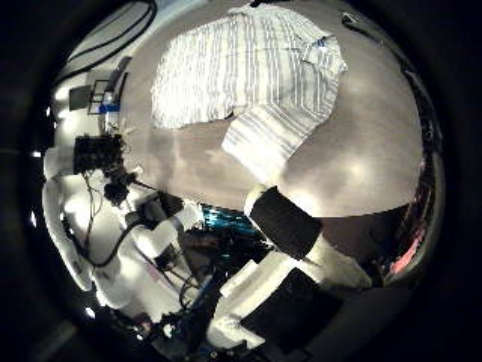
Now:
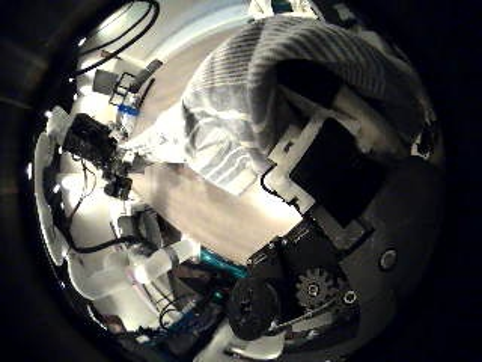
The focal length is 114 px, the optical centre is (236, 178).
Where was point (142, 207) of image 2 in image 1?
[145, 199]
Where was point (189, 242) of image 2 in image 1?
[191, 207]
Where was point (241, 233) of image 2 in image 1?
[233, 175]
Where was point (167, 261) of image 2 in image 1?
[173, 230]
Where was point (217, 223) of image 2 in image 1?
[209, 174]
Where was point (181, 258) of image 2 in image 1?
[186, 225]
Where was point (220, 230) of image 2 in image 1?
[213, 179]
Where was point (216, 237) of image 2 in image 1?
[211, 189]
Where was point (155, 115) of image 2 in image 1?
[135, 102]
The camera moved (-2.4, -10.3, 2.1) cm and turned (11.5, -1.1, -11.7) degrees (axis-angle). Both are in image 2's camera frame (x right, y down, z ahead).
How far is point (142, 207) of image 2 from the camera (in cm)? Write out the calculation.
Same point in image 1: (145, 199)
Lens distortion: too large to triangulate
Depth: about 133.8 cm
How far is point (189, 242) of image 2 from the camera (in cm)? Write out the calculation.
Same point in image 1: (191, 207)
Lens distortion: too large to triangulate
Depth: about 49.7 cm
